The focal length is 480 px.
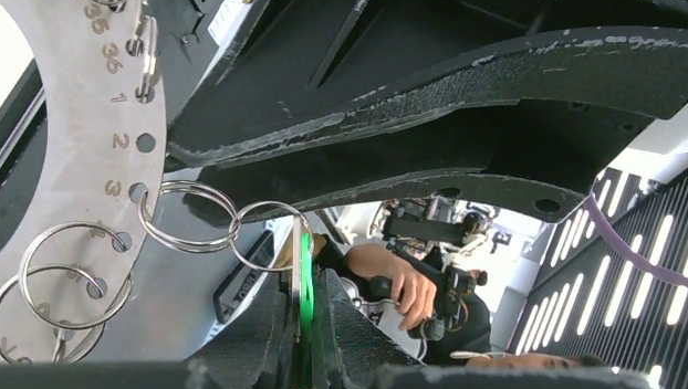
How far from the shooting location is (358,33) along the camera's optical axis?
0.126 metres

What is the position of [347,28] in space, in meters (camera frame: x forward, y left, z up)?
(0.122, -0.001, 0.041)

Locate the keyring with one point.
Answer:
(105, 116)

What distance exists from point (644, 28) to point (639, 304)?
3871mm

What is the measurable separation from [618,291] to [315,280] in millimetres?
4057

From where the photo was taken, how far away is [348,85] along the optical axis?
0.122 m

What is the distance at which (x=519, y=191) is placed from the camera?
163 mm

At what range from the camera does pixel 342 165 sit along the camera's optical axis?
0.500ft

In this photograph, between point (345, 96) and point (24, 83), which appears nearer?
point (345, 96)

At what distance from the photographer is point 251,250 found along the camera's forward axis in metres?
0.749

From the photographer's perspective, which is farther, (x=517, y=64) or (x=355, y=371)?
(x=517, y=64)

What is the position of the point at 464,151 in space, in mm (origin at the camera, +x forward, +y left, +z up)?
(158, -38, 14)

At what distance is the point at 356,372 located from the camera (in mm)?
69

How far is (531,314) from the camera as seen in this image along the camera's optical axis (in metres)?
4.393

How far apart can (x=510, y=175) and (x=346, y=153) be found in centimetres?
5.3

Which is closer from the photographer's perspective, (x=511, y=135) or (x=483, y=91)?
(x=483, y=91)

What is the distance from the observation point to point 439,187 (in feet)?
0.532

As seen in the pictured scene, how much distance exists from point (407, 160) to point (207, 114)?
6.6 cm

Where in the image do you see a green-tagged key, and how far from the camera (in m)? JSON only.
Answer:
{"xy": [305, 282], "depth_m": 0.113}
